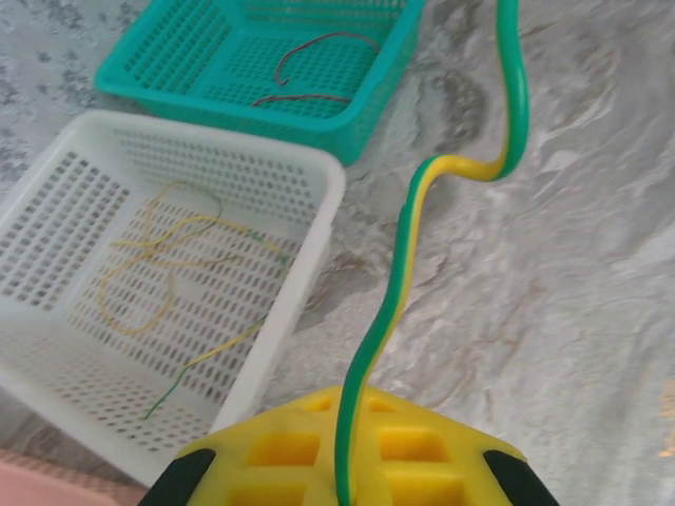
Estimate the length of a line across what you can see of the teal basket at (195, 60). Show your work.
True size ≈ 34.6 cm
Edge pixels: (95, 82), (398, 82)
Apparent size = 398 - 95 = 303 px
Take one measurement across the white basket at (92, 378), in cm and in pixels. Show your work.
True size ≈ 26.6 cm
Edge pixels: (69, 434), (212, 129)
Apparent size = √((212 - 69)² + (434 - 129)²) = 337 px
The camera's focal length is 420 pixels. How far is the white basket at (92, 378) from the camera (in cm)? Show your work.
Depth = focal length × true size / apparent size = 420 × 26.6 / 337 = 33.2 cm
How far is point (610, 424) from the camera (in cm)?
29.2
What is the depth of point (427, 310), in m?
0.363
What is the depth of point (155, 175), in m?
0.484
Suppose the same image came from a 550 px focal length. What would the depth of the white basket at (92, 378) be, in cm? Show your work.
Depth = focal length × true size / apparent size = 550 × 26.6 / 337 = 43.4 cm
